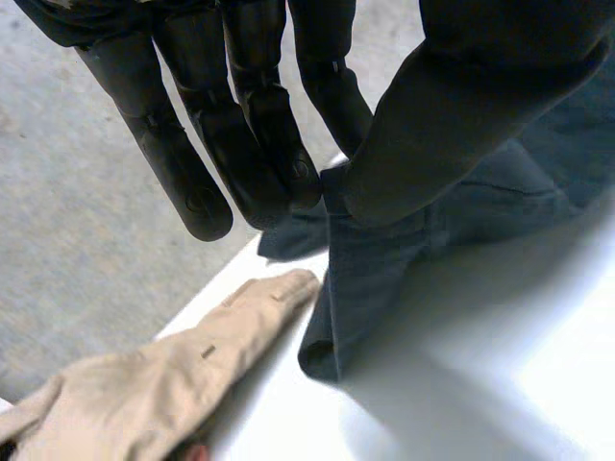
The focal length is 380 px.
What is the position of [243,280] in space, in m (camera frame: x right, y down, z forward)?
(-0.102, 0.074, 0.593)

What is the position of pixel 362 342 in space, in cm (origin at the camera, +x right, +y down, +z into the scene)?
(4.3, 8.6, 29.9)

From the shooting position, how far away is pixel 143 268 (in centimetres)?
66.3

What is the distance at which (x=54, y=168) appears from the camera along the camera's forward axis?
591mm

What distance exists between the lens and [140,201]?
25.47 inches

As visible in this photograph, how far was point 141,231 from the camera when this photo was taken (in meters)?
0.654

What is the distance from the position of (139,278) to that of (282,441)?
1.561 feet

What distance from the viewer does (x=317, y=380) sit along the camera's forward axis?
0.307m

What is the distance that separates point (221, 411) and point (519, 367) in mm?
264

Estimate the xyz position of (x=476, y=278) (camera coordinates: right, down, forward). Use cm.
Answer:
(12.7, 3.4, 28.4)

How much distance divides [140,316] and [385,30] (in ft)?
2.452

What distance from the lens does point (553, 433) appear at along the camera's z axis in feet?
0.612

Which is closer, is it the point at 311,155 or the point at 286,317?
the point at 286,317

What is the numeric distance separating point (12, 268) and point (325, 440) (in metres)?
0.586

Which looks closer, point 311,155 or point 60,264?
point 60,264

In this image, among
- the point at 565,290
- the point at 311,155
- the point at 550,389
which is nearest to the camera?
the point at 550,389

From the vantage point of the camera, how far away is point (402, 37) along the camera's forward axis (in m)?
0.803

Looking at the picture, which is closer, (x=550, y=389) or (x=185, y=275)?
(x=550, y=389)

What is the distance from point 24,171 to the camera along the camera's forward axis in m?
0.577

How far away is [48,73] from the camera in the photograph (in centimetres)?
57.2

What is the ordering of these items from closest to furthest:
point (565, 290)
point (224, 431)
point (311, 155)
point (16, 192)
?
point (565, 290) → point (224, 431) → point (16, 192) → point (311, 155)

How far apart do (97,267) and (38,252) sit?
8.7cm

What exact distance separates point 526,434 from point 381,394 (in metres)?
0.091
